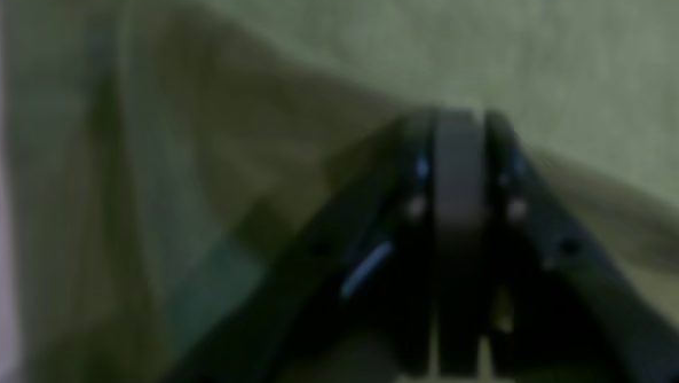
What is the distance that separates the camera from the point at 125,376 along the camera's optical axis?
0.115 meters

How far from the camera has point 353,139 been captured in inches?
4.82

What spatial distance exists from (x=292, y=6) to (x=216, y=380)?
0.079 meters

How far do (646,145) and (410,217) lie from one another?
0.080 m

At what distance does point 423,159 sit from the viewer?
10.4 cm

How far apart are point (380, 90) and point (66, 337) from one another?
7.1 cm

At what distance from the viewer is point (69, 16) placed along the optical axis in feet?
0.367

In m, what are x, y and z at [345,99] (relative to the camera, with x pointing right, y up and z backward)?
(0.002, 0.018, -0.122)

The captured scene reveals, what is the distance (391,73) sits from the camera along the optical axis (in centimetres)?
12.8

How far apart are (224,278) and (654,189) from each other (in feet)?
0.326

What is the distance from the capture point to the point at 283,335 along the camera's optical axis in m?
0.072

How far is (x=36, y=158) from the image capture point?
0.368ft

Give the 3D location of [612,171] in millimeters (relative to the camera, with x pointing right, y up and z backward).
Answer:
(65, 5, -139)

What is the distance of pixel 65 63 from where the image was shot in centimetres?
11.2

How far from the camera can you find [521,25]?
0.439 feet

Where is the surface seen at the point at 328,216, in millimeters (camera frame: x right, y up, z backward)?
(-1, -4, -93)

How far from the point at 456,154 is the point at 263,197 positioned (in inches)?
1.46

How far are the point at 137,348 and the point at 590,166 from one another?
0.331 ft
